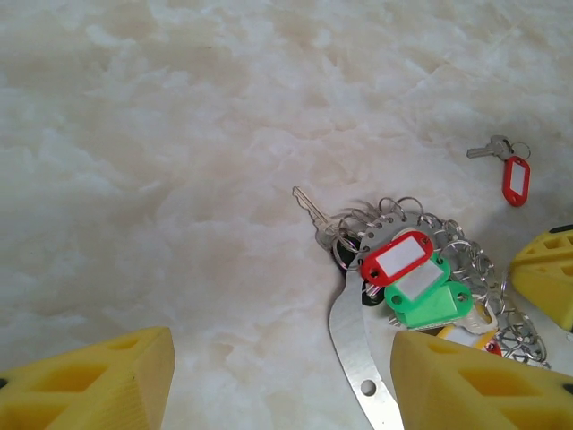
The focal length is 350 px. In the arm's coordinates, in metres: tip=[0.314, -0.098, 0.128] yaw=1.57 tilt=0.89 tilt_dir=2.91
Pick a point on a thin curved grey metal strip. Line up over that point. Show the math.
Thin curved grey metal strip: pixel (351, 334)
Going straight down, the gripper lands at: (226, 357)
Gap right in the picture ≈ 0.077 m
Gap up in the picture ≈ 0.015 m
Picture right, in the arm's axes = (cos(yaw), sin(yaw)) = (cos(1.57), sin(1.57)) = (0.001, 1.000)
Picture up, in the arm's axes = (-sin(yaw), cos(yaw)) = (-1.000, 0.001)
Move = gap right × picture right + gap up × picture up = 0.077 × (0.001, 1.000) + 0.015 × (-1.000, 0.001) = (-0.015, 0.077) m
New position = tip + move = (0.314, -0.098) + (-0.015, 0.077) = (0.299, -0.021) m
Length of the move = √((-0.015)² + 0.077²) = 0.078 m
Lined up before the move (within 0.02 m)? 0.078 ≥ 0.02, so no
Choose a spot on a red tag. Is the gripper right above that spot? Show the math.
Red tag: pixel (512, 176)
Going straight down, the gripper lands at: (226, 357)
Gap right in the picture ≈ 0.232 m
Gap up in the picture ≈ 0.147 m
Picture right, in the arm's axes = (cos(yaw), sin(yaw)) = (cos(1.57), sin(1.57)) = (0.001, 1.000)
Picture up, in the arm's axes = (-sin(yaw), cos(yaw)) = (-1.000, 0.001)
Move = gap right × picture right + gap up × picture up = 0.232 × (0.001, 1.000) + 0.147 × (-1.000, 0.001) = (-0.147, 0.232) m
New position = tip + move = (0.314, -0.098) + (-0.147, 0.232) = (0.167, 0.134) m
Length of the move = √((-0.147)² + 0.232²) = 0.275 m
Lined up (within 0.02 m)? 0.275 ≥ 0.02, so no
